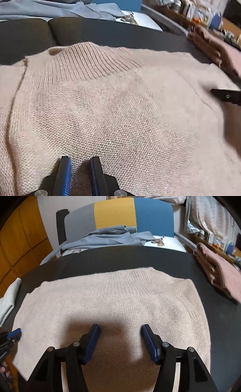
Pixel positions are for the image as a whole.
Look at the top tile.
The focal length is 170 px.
(1) Is the beige knit sweater near (123, 117) less than 10 centimetres from the camera? (yes/no)
Solution: no
(2) Is the grey-blue garment near (38, 5) less than 100 centimetres from the camera? (yes/no)
Solution: yes
(3) Is pixel (162, 35) less than 30 centimetres from the camera? (yes/no)
Solution: no
(4) Is pixel (68, 47) less than 10 centimetres from the camera? (yes/no)
Solution: no
(5) Is pixel (16, 66) less than 40 centimetres from the camera? (yes/no)
Solution: yes
